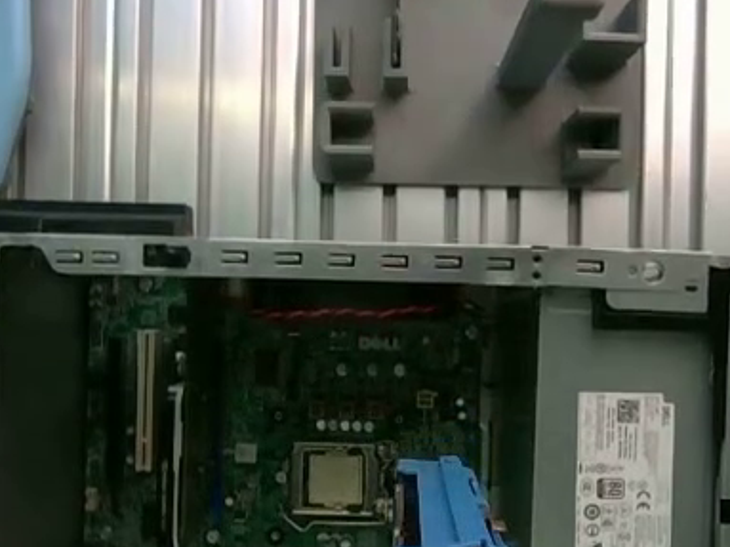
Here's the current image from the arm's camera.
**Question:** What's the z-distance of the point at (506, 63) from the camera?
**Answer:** about 17.9 inches

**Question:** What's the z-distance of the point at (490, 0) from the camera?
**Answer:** about 19.2 inches

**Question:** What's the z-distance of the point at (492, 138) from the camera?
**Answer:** about 19.0 inches

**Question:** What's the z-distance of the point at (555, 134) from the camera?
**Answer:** about 19.0 inches

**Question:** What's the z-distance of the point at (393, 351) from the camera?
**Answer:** about 18.3 inches

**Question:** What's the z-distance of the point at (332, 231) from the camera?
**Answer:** about 19.1 inches

